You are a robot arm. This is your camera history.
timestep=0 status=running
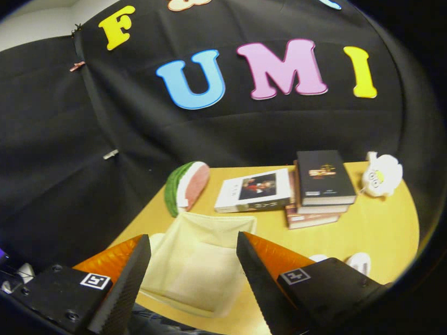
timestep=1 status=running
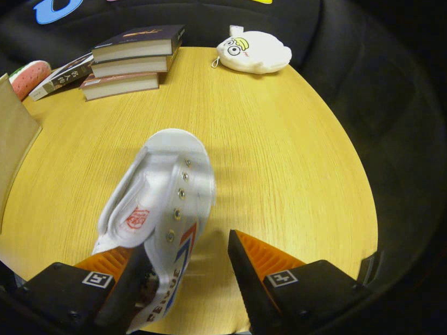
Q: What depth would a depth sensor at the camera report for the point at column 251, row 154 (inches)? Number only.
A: 9.5
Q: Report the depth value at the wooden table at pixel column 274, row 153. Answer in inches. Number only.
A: 9.8
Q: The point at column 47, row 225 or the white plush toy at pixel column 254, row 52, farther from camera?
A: white plush toy at pixel column 254, row 52
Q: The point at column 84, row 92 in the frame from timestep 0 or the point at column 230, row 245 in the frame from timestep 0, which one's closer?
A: point at column 230, row 245 in the frame from timestep 0
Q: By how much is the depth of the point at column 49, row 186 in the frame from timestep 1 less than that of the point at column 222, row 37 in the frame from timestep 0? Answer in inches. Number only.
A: 16.0
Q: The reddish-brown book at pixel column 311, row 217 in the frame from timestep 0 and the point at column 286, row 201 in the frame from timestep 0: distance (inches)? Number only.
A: 4.2
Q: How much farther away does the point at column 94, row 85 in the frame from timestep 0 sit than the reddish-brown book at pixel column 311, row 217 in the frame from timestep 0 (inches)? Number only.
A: 12.7
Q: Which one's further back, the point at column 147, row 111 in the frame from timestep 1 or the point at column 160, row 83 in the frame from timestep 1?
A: point at column 160, row 83 in the frame from timestep 1
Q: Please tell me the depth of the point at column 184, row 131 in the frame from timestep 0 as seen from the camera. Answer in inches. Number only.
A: 36.1
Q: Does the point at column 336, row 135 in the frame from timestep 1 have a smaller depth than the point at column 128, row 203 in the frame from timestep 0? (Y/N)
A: Y
